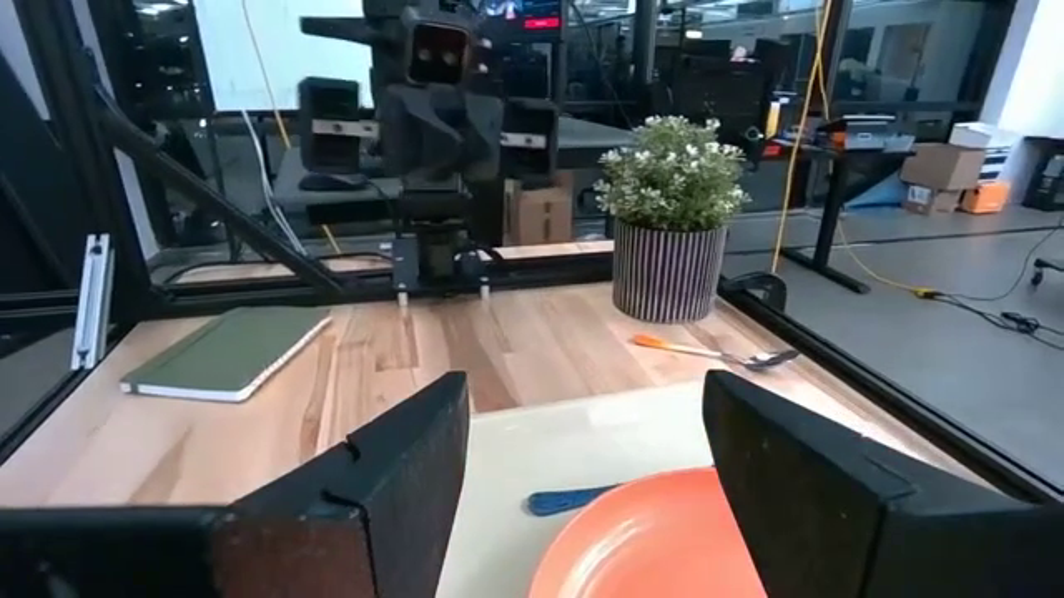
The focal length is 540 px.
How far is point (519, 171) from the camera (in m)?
0.448
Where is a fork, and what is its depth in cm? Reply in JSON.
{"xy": [758, 362], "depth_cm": 59.0}
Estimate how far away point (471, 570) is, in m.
0.343
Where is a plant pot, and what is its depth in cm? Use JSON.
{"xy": [667, 263], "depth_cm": 66.4}
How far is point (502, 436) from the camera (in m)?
0.456
